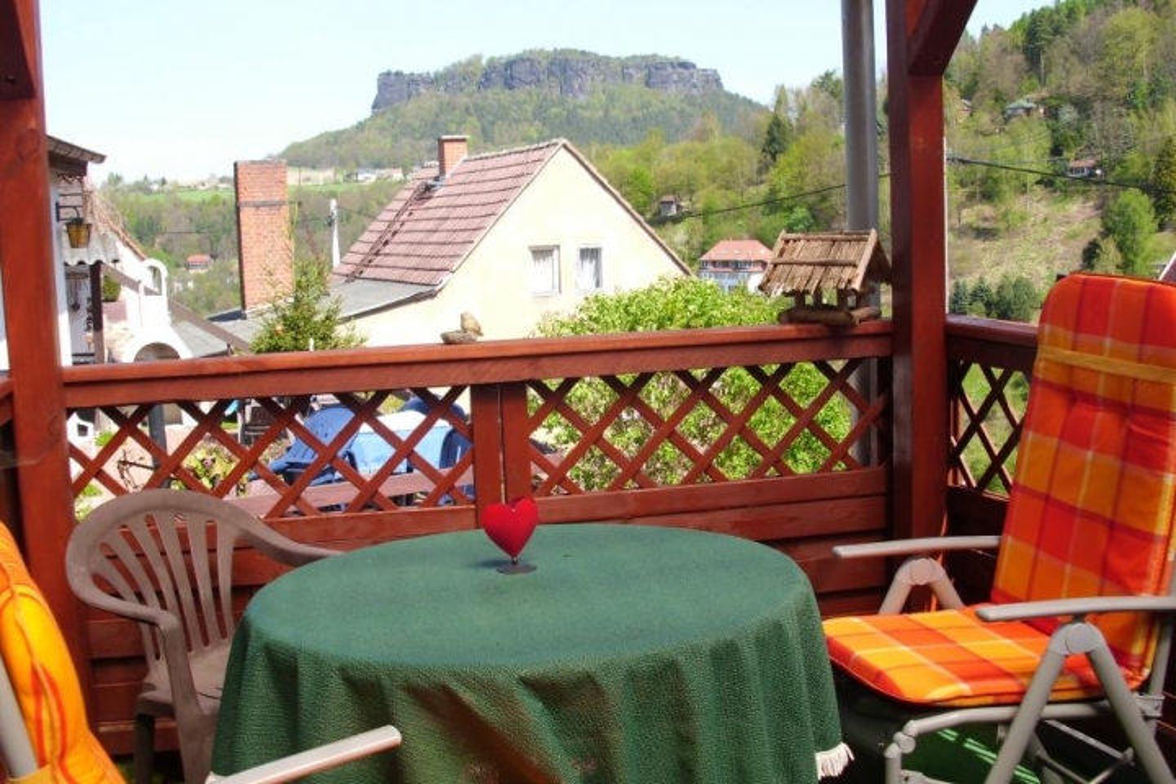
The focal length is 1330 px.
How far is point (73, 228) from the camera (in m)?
10.19
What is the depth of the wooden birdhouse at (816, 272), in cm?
360.0
